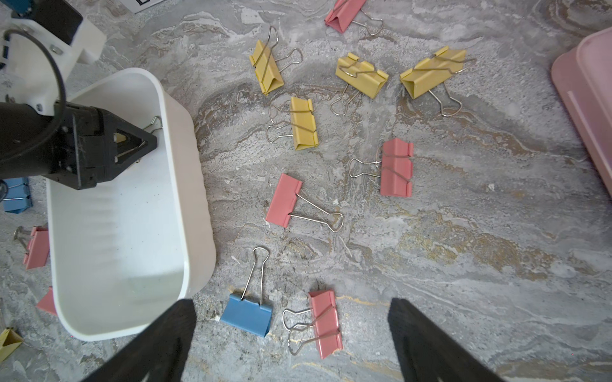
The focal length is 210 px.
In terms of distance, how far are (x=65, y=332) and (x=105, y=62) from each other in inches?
14.47

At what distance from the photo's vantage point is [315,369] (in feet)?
0.719

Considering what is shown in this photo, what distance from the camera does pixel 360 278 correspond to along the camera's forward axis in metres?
0.218

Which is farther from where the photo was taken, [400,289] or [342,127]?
[342,127]

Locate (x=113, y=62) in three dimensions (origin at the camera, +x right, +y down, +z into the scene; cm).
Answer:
(-27.2, -17.8, 32.4)

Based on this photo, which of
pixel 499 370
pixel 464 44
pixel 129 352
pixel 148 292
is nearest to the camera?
pixel 129 352

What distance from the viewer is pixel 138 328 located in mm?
199

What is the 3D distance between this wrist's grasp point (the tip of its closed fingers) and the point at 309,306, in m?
0.138

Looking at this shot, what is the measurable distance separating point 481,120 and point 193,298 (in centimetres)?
35.9

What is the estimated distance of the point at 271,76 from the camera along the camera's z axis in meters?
0.242

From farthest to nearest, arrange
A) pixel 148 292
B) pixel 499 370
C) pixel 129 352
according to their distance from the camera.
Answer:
pixel 148 292 > pixel 499 370 > pixel 129 352

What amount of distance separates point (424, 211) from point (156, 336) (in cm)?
22.6

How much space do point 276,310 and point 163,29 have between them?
387 mm

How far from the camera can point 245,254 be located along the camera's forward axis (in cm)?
24.7

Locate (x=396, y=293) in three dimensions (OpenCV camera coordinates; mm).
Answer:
(101, 96, 210)

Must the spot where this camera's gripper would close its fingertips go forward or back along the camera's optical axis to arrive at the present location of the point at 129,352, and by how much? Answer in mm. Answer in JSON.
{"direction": "back", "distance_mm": 33}

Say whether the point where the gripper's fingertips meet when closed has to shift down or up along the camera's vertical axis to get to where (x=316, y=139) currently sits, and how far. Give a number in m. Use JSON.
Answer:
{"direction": "up", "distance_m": 0.100}

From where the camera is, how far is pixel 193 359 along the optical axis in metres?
0.248

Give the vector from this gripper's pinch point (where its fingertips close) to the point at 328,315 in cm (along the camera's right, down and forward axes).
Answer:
(3.4, 6.6, 11.5)

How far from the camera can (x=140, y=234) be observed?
0.904 ft

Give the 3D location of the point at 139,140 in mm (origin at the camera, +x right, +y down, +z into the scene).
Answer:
(-180, -52, 249)

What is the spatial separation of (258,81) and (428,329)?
0.895 ft

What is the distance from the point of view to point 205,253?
219 mm

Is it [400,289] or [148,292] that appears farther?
[148,292]

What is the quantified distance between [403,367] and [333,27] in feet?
0.953

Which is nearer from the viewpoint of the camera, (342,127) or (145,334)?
(145,334)

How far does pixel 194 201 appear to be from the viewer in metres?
0.225
